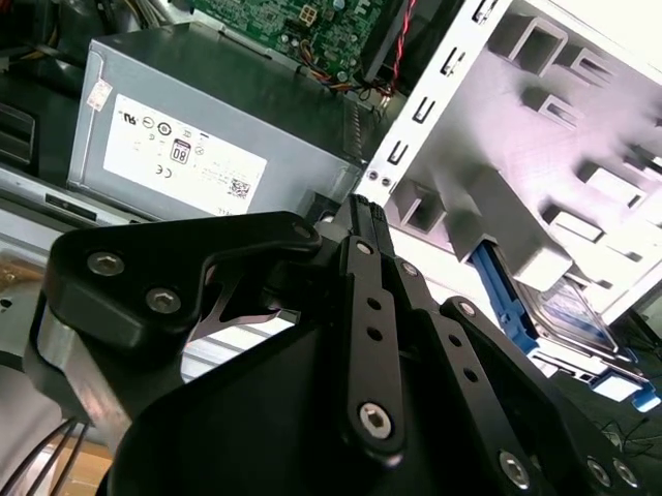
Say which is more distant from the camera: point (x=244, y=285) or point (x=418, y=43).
point (x=418, y=43)
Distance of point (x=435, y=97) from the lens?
17.5 cm
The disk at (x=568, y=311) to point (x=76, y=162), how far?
35.0 cm
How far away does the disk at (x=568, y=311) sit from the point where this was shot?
31.8 cm
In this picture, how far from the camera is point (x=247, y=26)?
30.3 cm
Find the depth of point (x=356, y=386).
6.8 cm
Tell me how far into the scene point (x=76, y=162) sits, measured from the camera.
21.3 cm
